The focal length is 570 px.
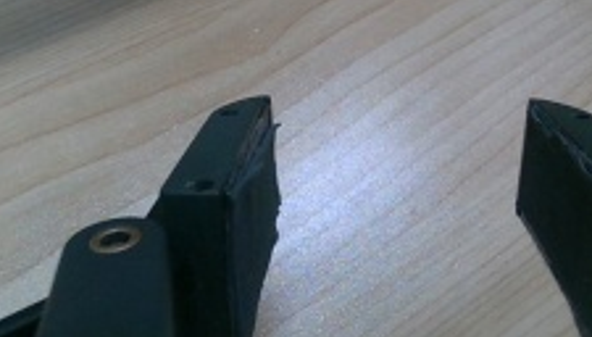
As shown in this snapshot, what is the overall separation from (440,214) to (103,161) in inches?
3.43

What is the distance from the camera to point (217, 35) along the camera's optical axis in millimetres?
169

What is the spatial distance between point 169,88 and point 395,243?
0.074 metres

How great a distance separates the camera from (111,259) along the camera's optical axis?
0.075 meters

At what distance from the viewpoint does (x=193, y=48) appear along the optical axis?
16.7 centimetres

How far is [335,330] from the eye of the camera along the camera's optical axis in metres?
0.134

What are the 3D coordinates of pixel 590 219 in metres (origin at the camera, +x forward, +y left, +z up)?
(0.078, -0.043, -0.007)

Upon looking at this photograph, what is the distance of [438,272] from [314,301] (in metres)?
0.032

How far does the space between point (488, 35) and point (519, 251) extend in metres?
0.073

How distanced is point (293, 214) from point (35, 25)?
9.0 centimetres

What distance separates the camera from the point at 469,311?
13.8cm

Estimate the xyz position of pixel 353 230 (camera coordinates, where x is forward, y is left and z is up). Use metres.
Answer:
(0.145, -0.015, -0.016)

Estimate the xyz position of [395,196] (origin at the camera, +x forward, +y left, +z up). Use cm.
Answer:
(15.0, -2.7, -0.7)

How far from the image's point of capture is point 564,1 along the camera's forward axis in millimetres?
188

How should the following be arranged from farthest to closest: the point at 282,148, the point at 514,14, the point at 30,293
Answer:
the point at 514,14 > the point at 282,148 > the point at 30,293

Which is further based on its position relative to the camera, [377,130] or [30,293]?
[377,130]

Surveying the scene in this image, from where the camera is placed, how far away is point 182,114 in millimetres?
157

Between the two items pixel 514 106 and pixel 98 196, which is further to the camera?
pixel 514 106

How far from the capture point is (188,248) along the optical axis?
0.271 feet

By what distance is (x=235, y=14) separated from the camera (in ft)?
0.569

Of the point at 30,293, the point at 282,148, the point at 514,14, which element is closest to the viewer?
the point at 30,293

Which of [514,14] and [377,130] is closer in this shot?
[377,130]

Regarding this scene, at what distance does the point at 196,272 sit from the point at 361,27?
0.114 metres
